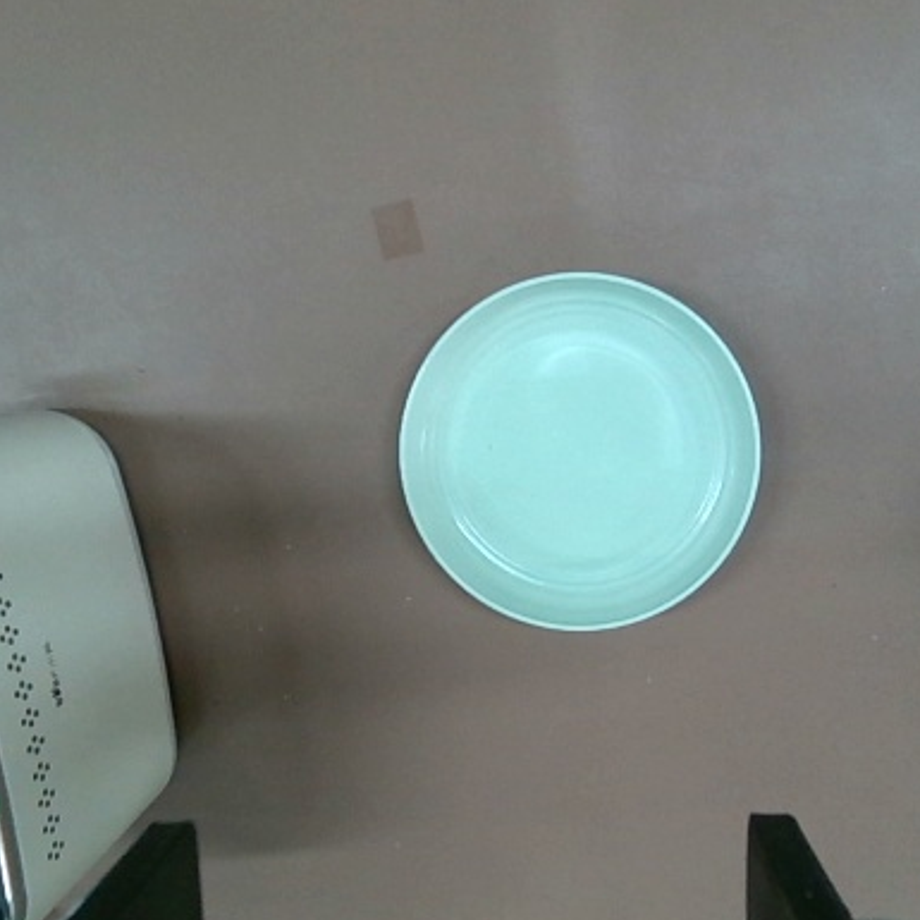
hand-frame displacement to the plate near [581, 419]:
3 cm right, 7 cm up and 37 cm forward
